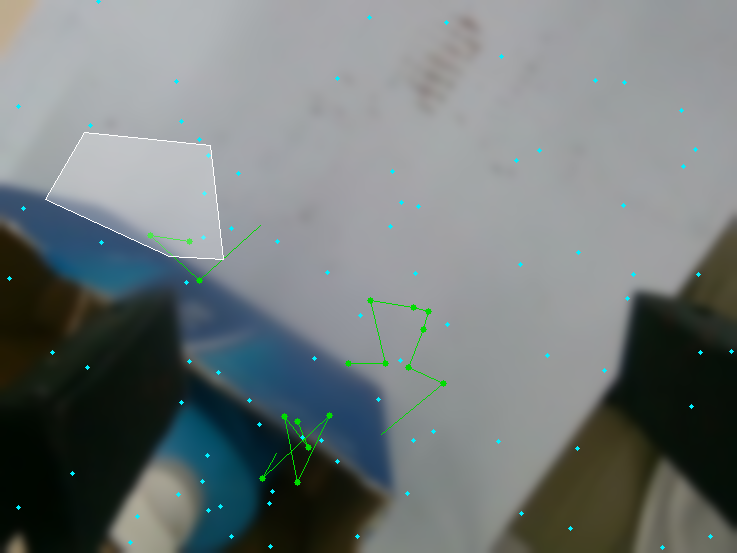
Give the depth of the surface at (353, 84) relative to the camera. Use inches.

14.2 inches.

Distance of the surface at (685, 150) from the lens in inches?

14.5 inches.

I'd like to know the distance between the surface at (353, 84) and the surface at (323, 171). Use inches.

2.6 inches.

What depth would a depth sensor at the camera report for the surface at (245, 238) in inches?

14.4 inches.

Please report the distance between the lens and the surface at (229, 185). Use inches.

14.3 inches.

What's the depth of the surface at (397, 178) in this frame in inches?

14.4 inches.

